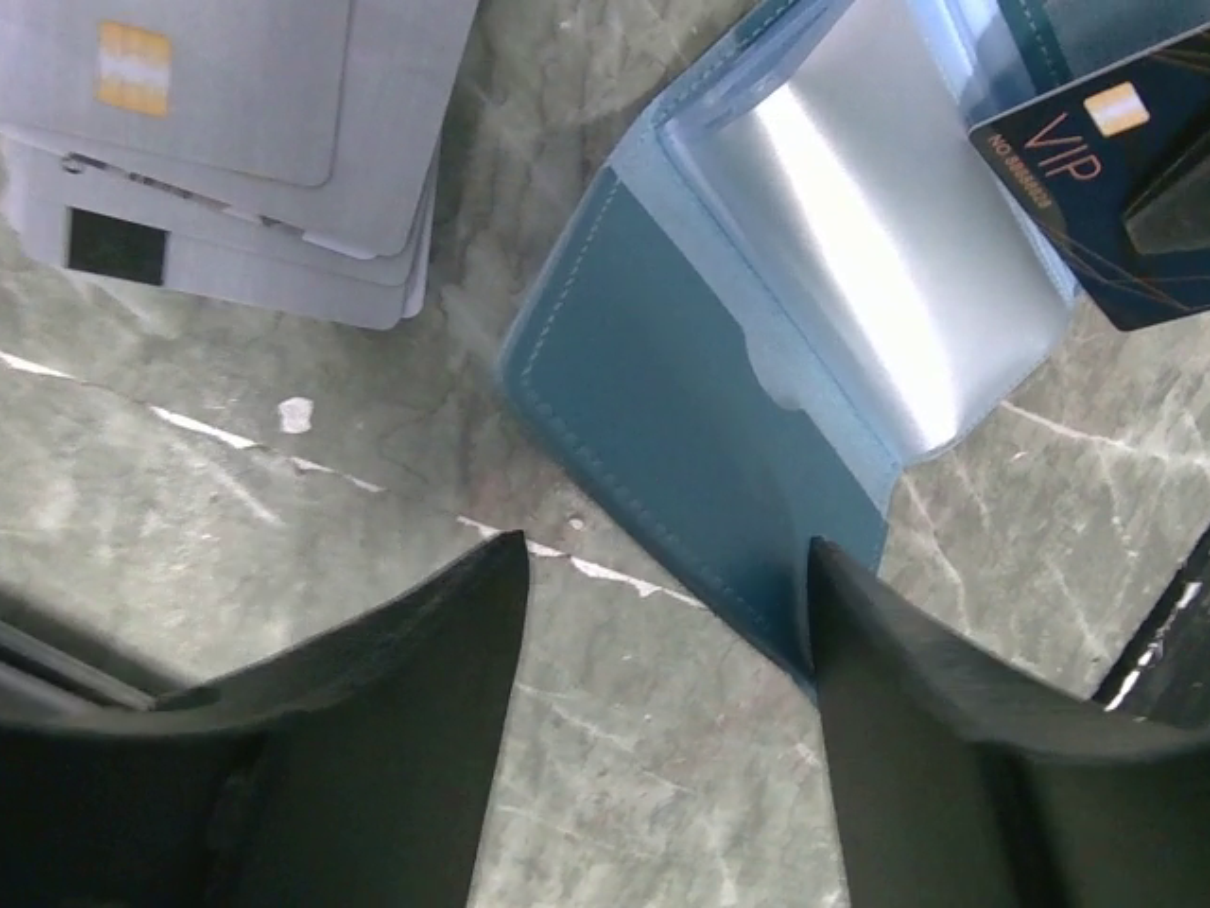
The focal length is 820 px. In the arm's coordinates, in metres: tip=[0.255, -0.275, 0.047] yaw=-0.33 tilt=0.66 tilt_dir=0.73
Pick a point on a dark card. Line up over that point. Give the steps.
Dark card: at (1076, 146)
Spot straight below the gripper: (665, 554)
Gap right in the picture ~ 0.090 m
Gap up in the picture ~ 0.072 m
Picture right, in the arm's axes = (cos(yaw), sin(yaw)) = (cos(-0.33), sin(-0.33)) = (0.946, -0.324)
Picture up, in the arm's axes = (-sin(yaw), cos(yaw)) = (0.324, 0.946)
Move = gap right * picture right + gap up * picture up = 0.090 * (0.946, -0.324) + 0.072 * (0.324, 0.946) = (0.108, 0.039) m
New position = tip + move = (0.255, -0.275) + (0.108, 0.039) = (0.363, -0.236) m
Length of the move = sqrt(0.108**2 + 0.039**2) = 0.115 m
Lined up already (within 0.02 m)? 0.115 >= 0.02, so no
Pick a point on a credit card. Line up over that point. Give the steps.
Credit card: at (191, 80)
Spot straight below the gripper: (665, 554)
Gap right in the picture ~ -0.067 m
Gap up in the picture ~ 0.079 m
Picture right, in the arm's axes = (cos(yaw), sin(yaw)) = (cos(-0.33), sin(-0.33)) = (0.946, -0.324)
Picture up, in the arm's axes = (-sin(yaw), cos(yaw)) = (0.324, 0.946)
Move = gap right * picture right + gap up * picture up = -0.067 * (0.946, -0.324) + 0.079 * (0.324, 0.946) = (-0.038, 0.096) m
New position = tip + move = (0.255, -0.275) + (-0.038, 0.096) = (0.217, -0.179) m
Length of the move = sqrt((-0.038)**2 + 0.096**2) = 0.103 m
Lined up already (within 0.02 m)? 0.103 >= 0.02, so no
